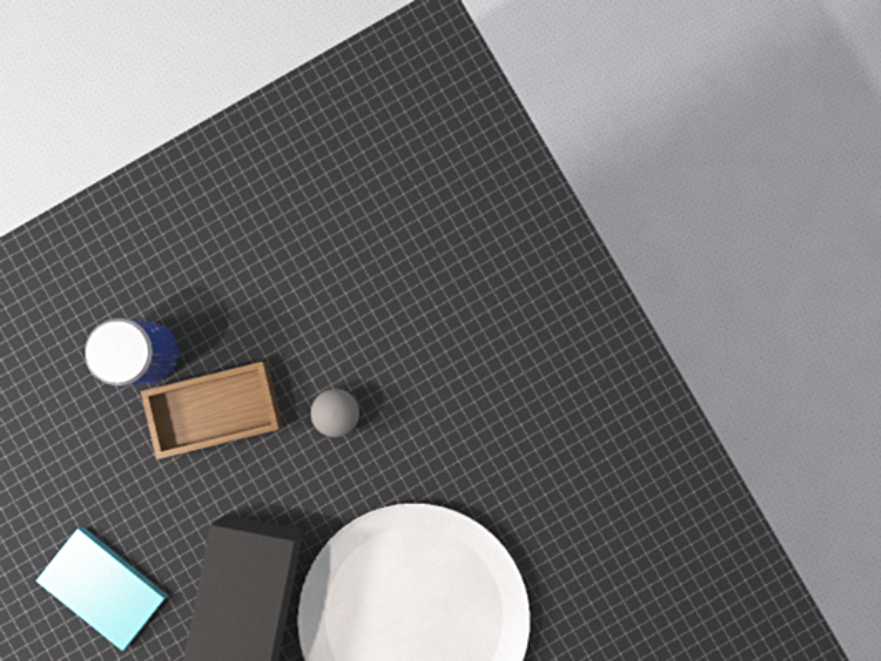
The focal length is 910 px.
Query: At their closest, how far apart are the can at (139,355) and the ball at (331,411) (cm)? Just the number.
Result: 17.6
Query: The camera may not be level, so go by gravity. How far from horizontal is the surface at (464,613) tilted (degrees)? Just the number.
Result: 0
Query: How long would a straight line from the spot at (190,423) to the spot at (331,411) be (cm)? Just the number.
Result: 18.3
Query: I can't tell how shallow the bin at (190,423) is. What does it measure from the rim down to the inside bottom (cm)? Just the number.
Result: 2.4
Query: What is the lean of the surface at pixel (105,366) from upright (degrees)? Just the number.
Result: 90
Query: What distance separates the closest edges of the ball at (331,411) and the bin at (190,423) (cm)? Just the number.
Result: 4.1
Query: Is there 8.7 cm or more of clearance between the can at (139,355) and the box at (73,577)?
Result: yes
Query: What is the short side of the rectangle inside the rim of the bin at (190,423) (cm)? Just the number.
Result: 6.8
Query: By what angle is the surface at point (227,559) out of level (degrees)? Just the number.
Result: 0
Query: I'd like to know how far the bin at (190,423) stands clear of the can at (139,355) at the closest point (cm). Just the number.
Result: 0.8
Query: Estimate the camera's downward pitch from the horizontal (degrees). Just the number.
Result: 88
